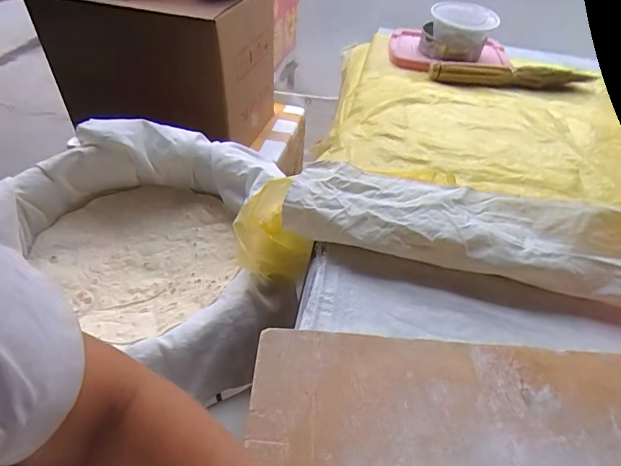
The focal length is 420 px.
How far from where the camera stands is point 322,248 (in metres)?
0.53

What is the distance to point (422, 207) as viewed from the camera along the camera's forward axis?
519 mm

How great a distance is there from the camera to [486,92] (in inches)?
31.28

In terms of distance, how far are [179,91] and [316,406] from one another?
3.319 feet

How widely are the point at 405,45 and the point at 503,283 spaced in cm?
66.9

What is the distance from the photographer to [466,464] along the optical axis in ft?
1.14

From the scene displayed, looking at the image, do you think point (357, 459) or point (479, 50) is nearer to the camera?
point (357, 459)

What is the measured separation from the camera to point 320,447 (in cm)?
35.2

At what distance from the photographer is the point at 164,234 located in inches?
27.78

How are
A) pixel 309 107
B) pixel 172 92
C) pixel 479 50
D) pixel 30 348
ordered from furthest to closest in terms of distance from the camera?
pixel 309 107 > pixel 172 92 > pixel 479 50 > pixel 30 348

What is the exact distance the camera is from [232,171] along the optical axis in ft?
2.31

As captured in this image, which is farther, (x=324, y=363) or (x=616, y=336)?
(x=616, y=336)

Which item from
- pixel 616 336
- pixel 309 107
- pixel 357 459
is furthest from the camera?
pixel 309 107

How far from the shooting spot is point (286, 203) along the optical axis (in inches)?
20.73

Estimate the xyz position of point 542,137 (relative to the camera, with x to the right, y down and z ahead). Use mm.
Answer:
(377, -155, 680)

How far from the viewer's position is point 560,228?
50.8 cm

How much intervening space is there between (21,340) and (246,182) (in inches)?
20.96

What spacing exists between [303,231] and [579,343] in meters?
0.34

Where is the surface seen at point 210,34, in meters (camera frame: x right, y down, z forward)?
(-0.220, -0.435, 0.919)

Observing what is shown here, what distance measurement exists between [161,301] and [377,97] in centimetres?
49.2

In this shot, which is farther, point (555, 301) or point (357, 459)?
point (555, 301)

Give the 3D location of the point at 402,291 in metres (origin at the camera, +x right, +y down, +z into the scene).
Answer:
(0.109, 0.069, 0.493)

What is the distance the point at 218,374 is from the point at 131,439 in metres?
0.26
